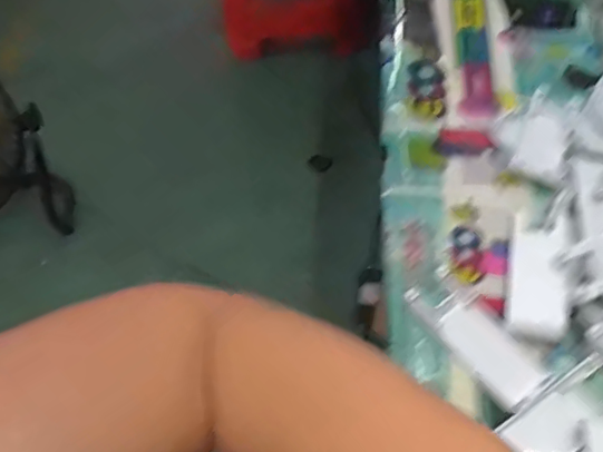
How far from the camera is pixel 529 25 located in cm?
64.1

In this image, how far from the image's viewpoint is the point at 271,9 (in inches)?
64.69

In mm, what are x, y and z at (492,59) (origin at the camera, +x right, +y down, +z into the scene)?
(179, -157, 609)

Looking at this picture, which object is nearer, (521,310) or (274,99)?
(521,310)

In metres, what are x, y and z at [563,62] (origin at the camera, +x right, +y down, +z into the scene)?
(0.247, -0.154, 0.605)

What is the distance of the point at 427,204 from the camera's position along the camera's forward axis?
0.506 meters

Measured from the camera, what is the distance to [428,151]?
1.779 feet

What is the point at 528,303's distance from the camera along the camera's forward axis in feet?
1.458

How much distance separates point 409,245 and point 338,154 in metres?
1.068

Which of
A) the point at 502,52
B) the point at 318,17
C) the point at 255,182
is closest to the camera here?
the point at 502,52

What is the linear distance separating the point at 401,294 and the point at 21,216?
1.130 meters

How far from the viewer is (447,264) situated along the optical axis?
0.469 m

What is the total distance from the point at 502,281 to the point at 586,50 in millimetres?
291

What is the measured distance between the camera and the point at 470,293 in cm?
45.8

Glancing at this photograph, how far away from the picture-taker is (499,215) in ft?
1.644

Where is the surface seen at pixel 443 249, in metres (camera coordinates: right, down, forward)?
(0.104, 0.018, 0.478)

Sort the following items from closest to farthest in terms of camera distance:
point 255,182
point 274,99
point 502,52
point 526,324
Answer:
1. point 526,324
2. point 502,52
3. point 274,99
4. point 255,182

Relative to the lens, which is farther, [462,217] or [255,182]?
[255,182]

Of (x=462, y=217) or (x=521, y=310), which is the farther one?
(x=462, y=217)

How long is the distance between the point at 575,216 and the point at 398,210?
5.28 inches

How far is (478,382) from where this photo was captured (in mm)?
420

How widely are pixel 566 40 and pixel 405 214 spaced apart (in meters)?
0.277

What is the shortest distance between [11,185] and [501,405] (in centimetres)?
131.3
